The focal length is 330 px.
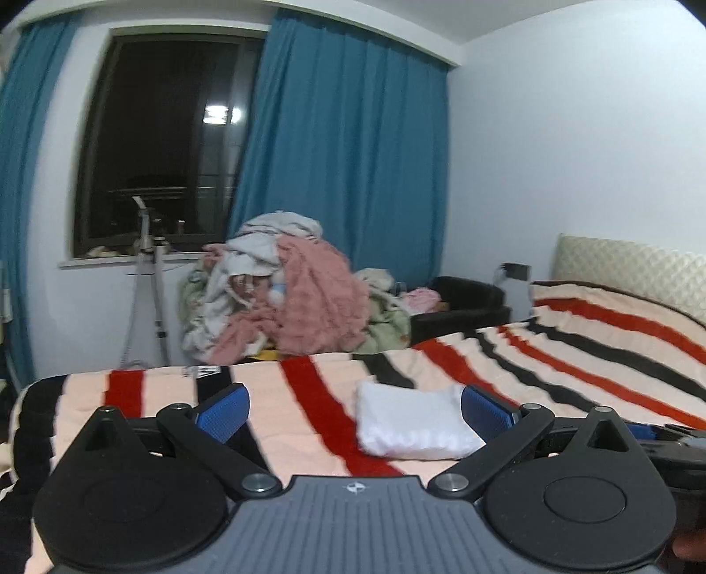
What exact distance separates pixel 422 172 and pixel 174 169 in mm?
1624

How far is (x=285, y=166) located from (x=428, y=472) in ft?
5.534

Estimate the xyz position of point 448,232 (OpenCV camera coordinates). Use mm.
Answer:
(656, -546, 2250)

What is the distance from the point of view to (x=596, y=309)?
1115 mm

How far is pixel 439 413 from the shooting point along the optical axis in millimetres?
660

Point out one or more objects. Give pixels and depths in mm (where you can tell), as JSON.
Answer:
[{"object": "headboard", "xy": [631, 269], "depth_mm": 1076}, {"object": "white stand", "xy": [159, 283], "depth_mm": 1325}, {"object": "black armchair", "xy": [463, 304]}, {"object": "folded white T-shirt", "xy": [413, 422], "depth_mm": 609}, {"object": "striped bedspread", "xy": [309, 398], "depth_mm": 722}]

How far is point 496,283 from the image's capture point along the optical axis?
189.9 centimetres

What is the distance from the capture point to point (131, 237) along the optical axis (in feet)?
5.012

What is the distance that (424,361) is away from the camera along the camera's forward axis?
93.1cm

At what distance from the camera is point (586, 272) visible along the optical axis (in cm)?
128.7

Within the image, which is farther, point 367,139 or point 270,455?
point 367,139

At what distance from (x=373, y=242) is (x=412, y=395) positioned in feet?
4.940

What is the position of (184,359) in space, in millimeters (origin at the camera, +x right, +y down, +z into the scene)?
(-931, 271, 1594)

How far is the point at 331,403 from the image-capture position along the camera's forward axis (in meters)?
0.714

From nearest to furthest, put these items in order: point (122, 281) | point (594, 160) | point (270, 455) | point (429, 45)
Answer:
point (270, 455)
point (594, 160)
point (122, 281)
point (429, 45)

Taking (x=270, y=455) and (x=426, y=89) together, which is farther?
(x=426, y=89)

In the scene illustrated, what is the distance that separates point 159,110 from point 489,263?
2.257 meters

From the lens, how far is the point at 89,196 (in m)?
1.333
